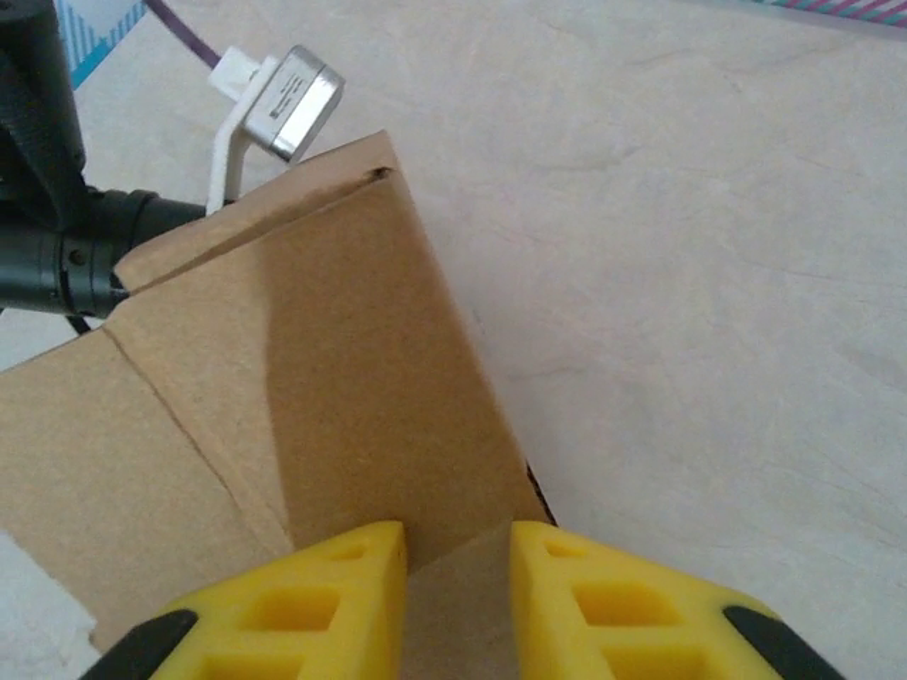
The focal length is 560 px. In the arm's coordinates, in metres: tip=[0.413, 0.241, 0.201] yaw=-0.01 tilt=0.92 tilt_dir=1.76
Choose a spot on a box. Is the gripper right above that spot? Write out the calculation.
Box: pixel (312, 369)
Spot straight below the gripper: (456, 551)
Gap right in the picture: about -0.016 m
Gap up in the picture: about 0.025 m
Picture right, in the arm's axes = (cos(yaw), sin(yaw)) = (cos(-0.01), sin(-0.01)) = (1.000, -0.010)
Picture up, in the arm's axes = (-sin(yaw), cos(yaw)) = (0.010, 1.000)
Move = gap right * picture right + gap up * picture up = -0.016 * (1.000, -0.010) + 0.025 * (0.010, 1.000) = (-0.016, 0.025) m
Goal = tip + move = (0.413, 0.241) + (-0.016, 0.025) = (0.397, 0.266) m
Length of the move = sqrt((-0.016)^2 + 0.025^2) = 0.030 m
Lined up (within 0.02 m)? 0.030 >= 0.02, so no
